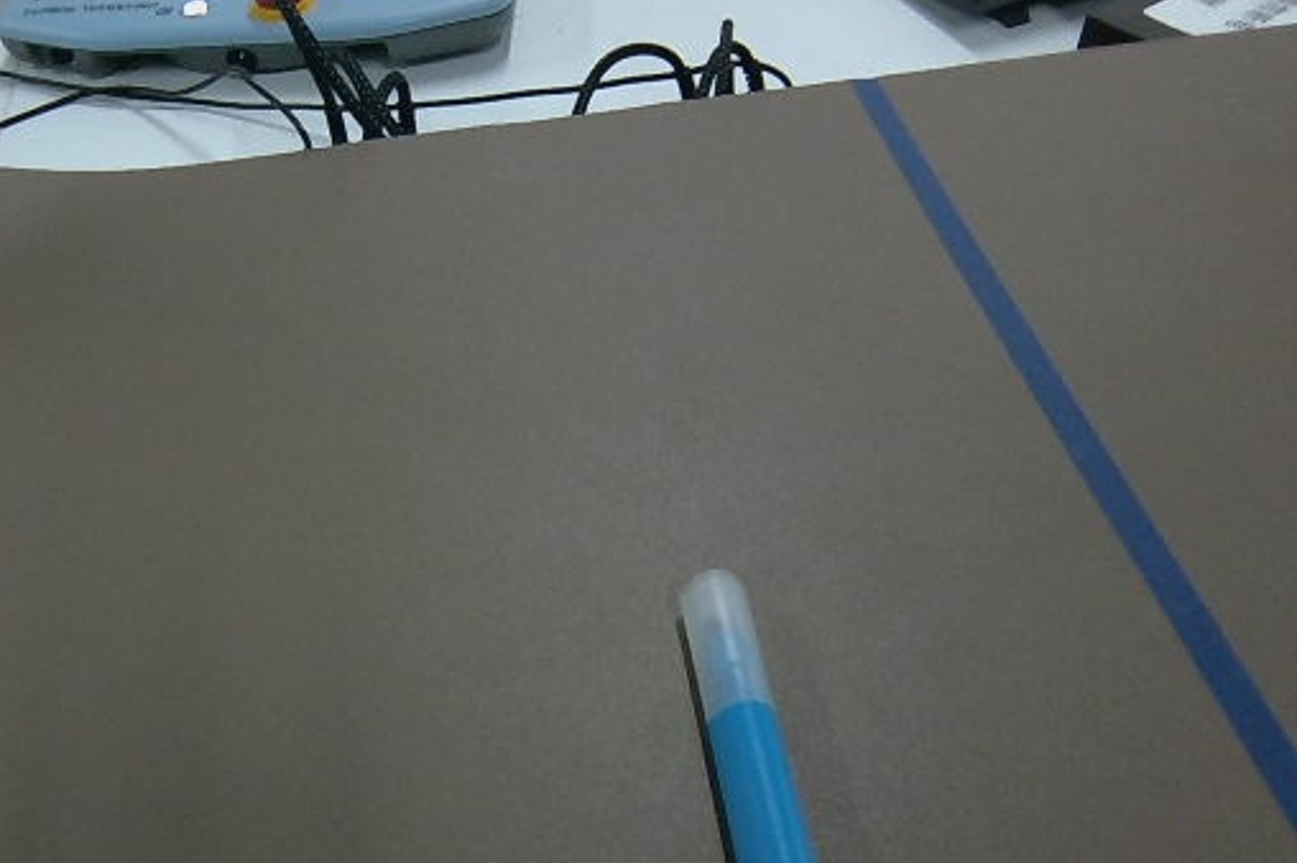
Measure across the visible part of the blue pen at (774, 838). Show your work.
Real size ≈ 1.5 cm
Edges: (734, 849), (806, 831)
Size in the image = sqrt((806 - 734)^2 + (849 - 831)^2) = 74 px
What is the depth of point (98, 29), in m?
0.66
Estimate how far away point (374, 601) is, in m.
0.29
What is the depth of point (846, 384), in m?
0.33
